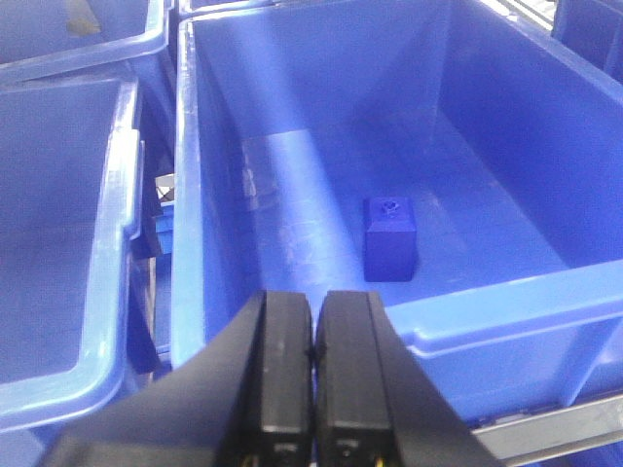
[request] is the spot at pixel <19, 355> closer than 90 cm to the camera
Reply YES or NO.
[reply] YES.
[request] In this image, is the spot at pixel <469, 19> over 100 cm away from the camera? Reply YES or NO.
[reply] NO.
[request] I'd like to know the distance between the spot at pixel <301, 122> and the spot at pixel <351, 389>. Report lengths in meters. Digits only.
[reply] 0.609
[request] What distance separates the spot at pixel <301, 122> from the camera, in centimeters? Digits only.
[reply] 66.9
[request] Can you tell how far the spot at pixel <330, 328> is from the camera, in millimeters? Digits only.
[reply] 101
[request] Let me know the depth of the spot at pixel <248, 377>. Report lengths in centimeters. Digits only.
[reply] 8.2
